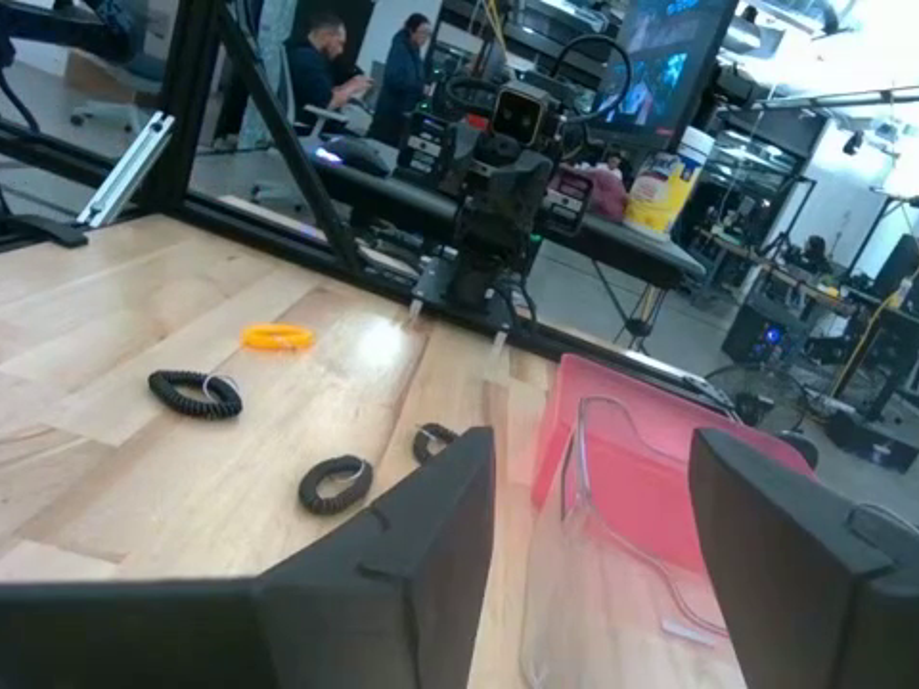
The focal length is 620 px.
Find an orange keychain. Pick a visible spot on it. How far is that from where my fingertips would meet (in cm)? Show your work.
Where the fingertips would meet: at (601, 454), depth ≈ 10.9 cm
Orange keychain: at (267, 335), depth ≈ 52.4 cm
Forward = object depth - fingertip depth = 52.4 - 10.9 = 41.5 cm
Right of the fingertips ≈ -24.2 cm
Down from the fingertips ≈ -2.9 cm
Straight-line distance = √(forward² + right² + down²) = √(41.5² + (-24.2)² + (-2.9)²) = 48.1 cm
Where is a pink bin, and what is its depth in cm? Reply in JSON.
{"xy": [653, 466], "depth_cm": 43.1}
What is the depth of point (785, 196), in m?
5.00
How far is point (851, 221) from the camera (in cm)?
503.6
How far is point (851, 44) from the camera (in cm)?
424.9
